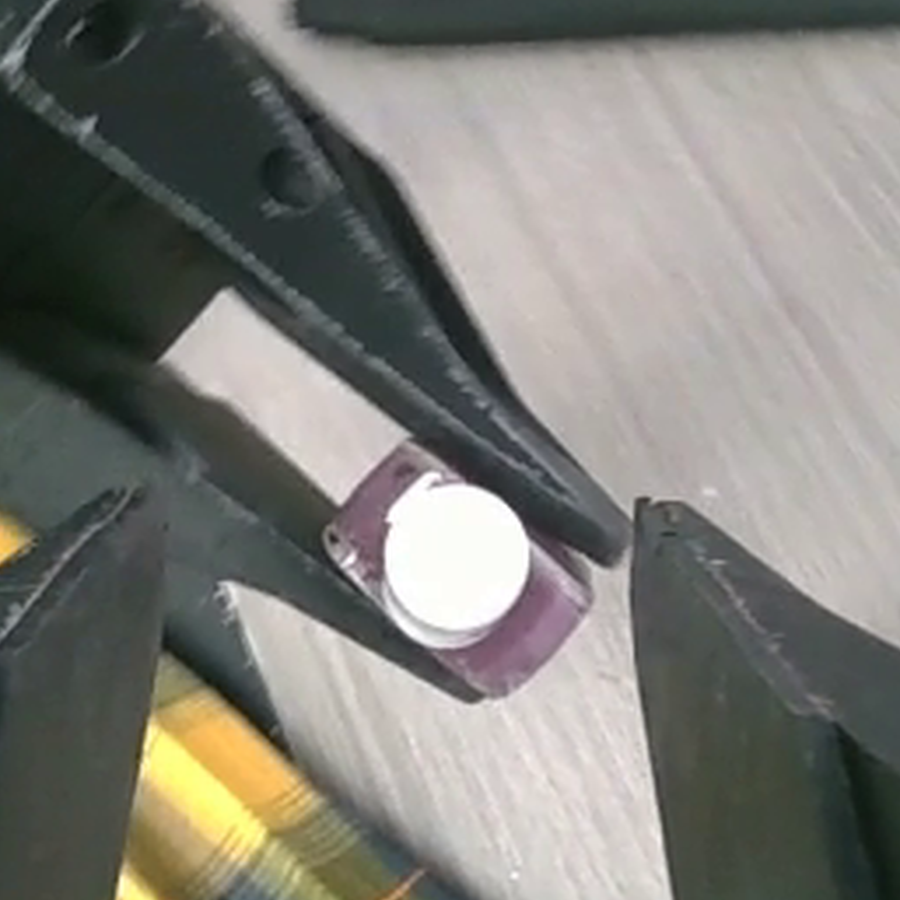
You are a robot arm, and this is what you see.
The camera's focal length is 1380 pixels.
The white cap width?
0.019 m

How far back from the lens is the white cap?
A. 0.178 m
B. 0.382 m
A

